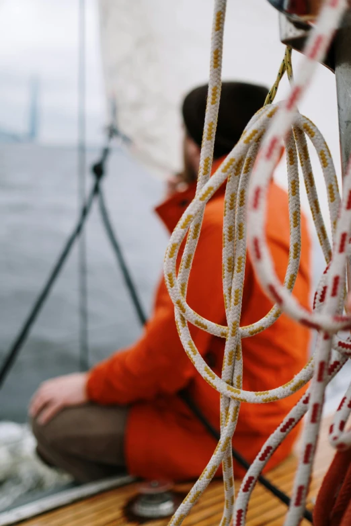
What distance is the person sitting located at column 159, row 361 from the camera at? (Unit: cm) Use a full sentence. Along the camera's viewing axis, the person sitting located at column 159, row 361 is 194 centimeters out.
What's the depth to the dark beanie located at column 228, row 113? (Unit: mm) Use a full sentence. The depth of the dark beanie located at column 228, row 113 is 1744 millimeters.
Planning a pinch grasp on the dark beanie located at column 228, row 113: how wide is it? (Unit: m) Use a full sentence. Width-wise, the dark beanie located at column 228, row 113 comes in at 0.21 meters.
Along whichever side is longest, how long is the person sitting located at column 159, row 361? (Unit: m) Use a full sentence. The longest measurement of the person sitting located at column 159, row 361 is around 1.03 meters.
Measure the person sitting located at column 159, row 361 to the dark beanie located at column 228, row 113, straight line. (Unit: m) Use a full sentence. The person sitting located at column 159, row 361 and the dark beanie located at column 228, row 113 are 0.63 meters apart.
